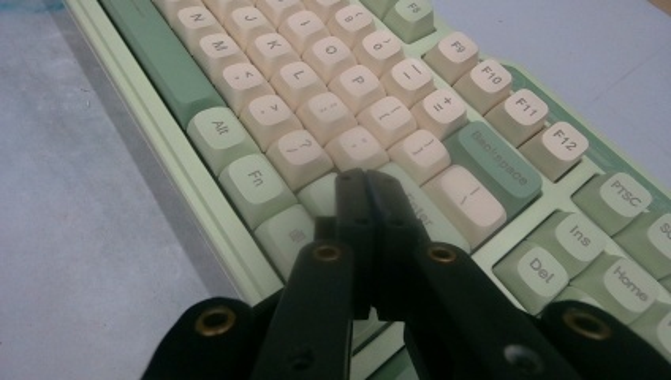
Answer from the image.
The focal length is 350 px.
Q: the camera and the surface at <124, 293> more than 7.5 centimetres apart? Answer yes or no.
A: yes
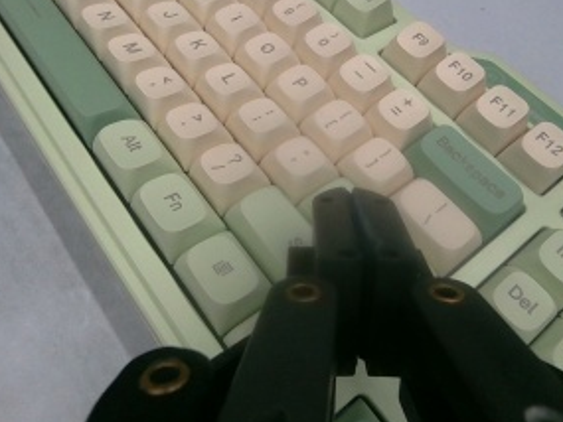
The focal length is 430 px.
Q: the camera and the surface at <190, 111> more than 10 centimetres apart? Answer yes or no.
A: yes
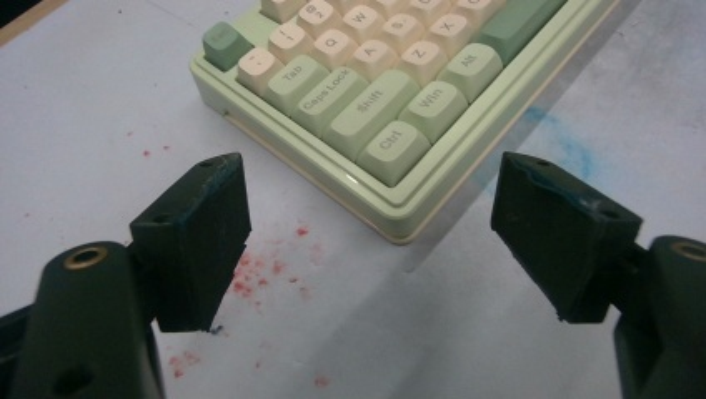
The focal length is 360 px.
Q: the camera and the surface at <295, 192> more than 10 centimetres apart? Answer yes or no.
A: yes
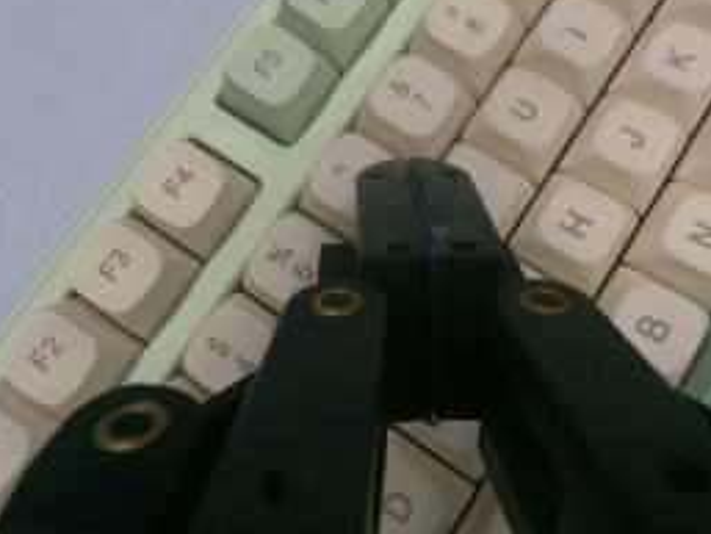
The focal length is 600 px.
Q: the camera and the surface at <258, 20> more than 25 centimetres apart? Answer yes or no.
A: no
